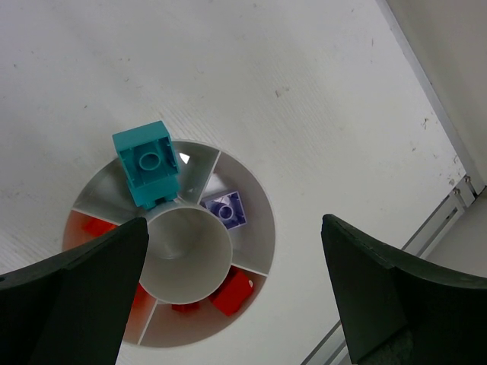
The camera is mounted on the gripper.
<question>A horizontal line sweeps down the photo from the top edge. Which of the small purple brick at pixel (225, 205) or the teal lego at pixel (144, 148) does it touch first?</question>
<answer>The teal lego.</answer>
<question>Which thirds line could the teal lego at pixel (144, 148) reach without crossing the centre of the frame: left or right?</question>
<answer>Left.</answer>
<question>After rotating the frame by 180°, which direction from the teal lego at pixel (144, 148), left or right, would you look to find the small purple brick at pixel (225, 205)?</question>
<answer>Left.</answer>
